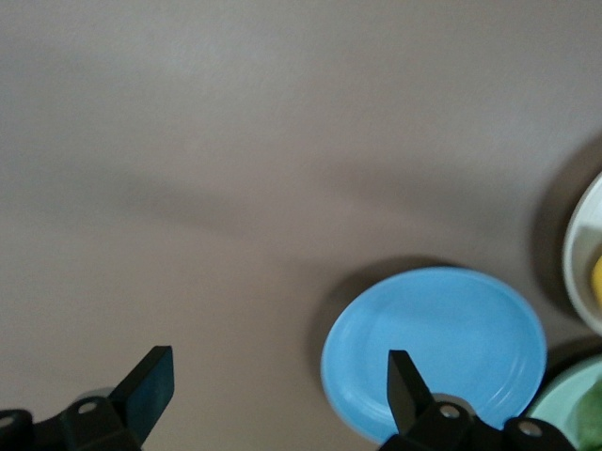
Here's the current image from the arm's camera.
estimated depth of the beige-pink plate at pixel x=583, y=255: 11.9 inches
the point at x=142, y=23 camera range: 11.2 inches
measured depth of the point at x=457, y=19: 10.6 inches
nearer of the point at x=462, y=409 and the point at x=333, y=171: the point at x=462, y=409
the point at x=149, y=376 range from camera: 5.0 inches
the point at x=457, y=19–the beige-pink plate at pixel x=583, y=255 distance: 8.6 inches
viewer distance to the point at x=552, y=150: 11.5 inches
